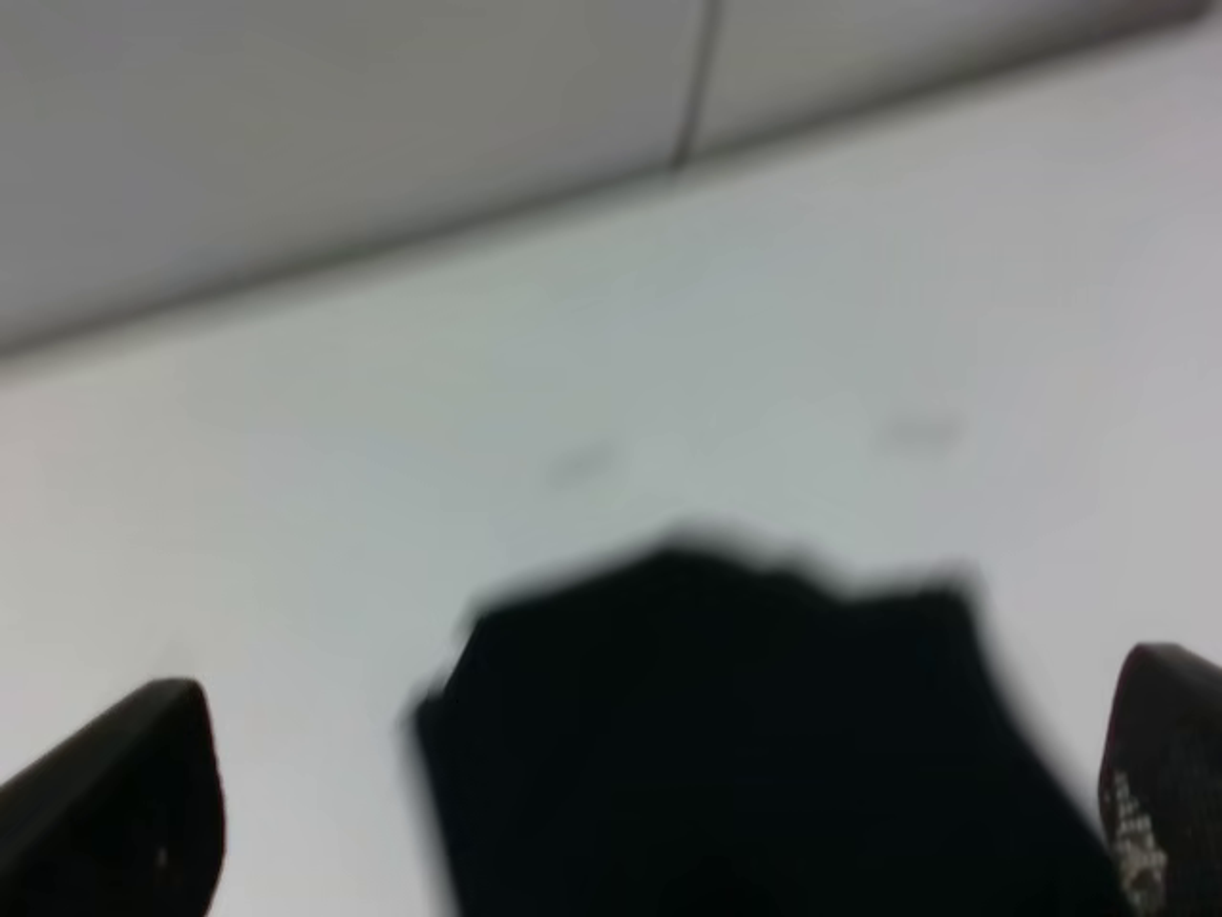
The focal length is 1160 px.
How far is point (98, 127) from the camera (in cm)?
38.4
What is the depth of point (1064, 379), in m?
0.49
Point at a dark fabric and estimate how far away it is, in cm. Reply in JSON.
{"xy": [676, 734], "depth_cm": 36.6}
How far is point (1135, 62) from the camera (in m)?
0.65
